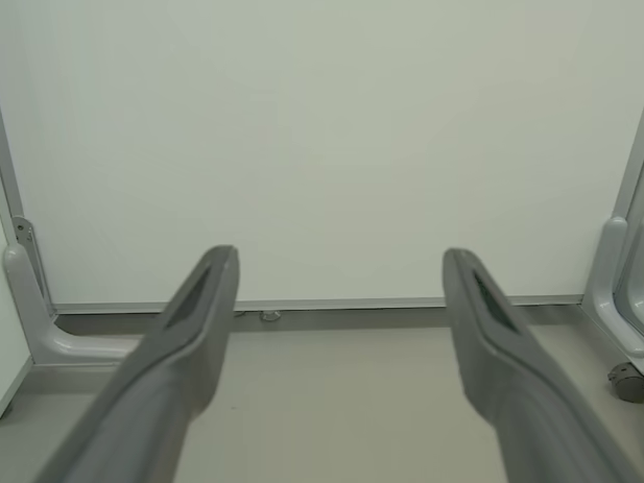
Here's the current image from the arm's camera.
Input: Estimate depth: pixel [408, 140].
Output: That's 763 millimetres.
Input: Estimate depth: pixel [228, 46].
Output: That's 680 millimetres.
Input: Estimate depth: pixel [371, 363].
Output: That's 858 millimetres.
